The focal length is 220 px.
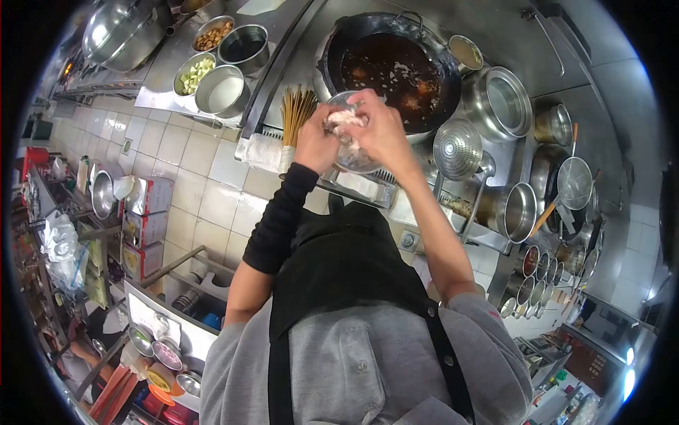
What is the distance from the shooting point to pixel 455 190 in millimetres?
830

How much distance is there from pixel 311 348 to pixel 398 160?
27.3 centimetres

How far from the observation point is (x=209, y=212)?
1405 millimetres

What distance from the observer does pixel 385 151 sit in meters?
0.308

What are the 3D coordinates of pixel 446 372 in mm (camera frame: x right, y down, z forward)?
(104, 159, 164)

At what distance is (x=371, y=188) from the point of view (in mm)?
678

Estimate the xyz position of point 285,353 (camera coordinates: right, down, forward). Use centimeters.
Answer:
(-6.8, 15.3, 20.5)

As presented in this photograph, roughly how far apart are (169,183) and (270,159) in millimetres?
1294

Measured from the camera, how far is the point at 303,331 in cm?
22.8

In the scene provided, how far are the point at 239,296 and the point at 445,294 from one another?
0.383 meters

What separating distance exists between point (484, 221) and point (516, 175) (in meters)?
0.330

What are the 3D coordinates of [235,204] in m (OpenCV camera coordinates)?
(-0.778, -0.095, 1.412)

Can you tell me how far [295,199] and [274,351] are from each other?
221mm

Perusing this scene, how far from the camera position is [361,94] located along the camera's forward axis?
0.983 ft

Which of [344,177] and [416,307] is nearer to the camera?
[416,307]

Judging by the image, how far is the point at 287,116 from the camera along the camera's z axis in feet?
1.970

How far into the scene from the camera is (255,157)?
62.7cm

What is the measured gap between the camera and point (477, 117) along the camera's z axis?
0.739 m

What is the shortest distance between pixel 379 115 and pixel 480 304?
13.19 inches
